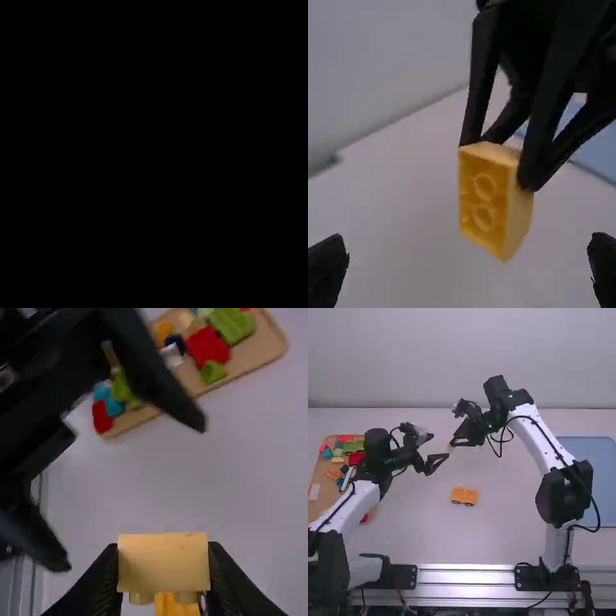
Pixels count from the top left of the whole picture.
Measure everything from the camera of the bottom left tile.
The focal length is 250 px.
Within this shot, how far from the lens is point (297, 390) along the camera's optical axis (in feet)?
1.20

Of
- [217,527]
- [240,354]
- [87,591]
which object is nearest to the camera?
[87,591]

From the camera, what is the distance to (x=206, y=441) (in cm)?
40.0

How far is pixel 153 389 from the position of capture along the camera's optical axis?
0.16 m

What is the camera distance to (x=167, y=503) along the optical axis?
1.266 ft

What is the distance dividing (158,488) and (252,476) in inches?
5.68

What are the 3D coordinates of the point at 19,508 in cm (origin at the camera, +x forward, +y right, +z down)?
(14.2, -7.5, 2.6)

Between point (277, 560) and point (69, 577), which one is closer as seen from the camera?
point (277, 560)

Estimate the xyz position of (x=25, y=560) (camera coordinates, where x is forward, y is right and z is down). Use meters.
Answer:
(0.426, -0.215, 0.164)

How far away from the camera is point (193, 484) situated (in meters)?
0.38

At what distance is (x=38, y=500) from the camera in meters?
0.50

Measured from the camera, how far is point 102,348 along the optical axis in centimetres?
14.9

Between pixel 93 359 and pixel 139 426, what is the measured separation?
1.081ft

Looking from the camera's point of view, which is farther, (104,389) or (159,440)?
(104,389)

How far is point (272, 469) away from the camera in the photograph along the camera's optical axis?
335 mm

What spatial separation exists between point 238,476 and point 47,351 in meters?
0.29

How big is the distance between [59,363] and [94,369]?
0.03 m
